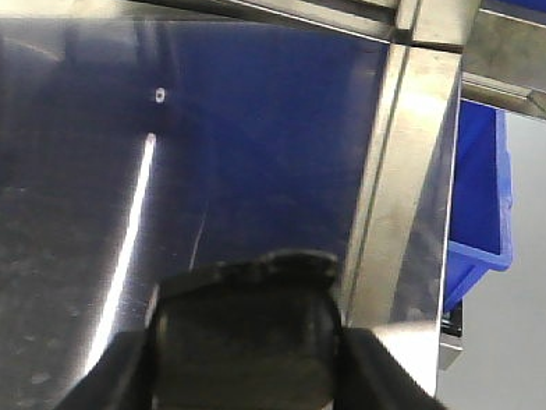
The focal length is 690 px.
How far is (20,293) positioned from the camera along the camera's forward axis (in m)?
0.385

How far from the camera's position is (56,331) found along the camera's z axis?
37.2 cm

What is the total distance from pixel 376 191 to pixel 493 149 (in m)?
0.814

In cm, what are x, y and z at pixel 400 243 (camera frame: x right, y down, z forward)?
(8.2, 2.5, 44.7)

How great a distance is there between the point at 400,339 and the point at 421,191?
12.3cm

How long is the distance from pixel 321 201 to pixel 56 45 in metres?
0.256

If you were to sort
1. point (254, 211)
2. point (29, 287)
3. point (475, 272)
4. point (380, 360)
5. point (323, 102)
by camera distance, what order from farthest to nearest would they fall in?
point (475, 272) > point (323, 102) > point (254, 211) > point (29, 287) > point (380, 360)

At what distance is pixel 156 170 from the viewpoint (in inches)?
18.12

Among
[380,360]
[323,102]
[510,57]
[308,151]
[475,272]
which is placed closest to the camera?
[380,360]

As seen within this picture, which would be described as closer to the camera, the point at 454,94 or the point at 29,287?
the point at 29,287

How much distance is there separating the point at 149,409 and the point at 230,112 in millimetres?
410

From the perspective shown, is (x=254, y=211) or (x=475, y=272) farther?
(x=475, y=272)

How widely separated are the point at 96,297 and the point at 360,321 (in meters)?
0.152

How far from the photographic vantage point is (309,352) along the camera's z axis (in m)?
0.114

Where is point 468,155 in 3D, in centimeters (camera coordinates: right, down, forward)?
(35.8, -9.1, 128.1)

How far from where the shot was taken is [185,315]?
0.114 meters

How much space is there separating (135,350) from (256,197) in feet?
1.134

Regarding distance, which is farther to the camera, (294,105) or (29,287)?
(294,105)

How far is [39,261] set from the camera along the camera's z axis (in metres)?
0.401

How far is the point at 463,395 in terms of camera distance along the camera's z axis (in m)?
1.295

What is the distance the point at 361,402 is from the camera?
10.3cm

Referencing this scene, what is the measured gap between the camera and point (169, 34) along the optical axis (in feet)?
1.887

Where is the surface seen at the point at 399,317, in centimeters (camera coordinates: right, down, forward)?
(7.4, 6.6, 41.0)
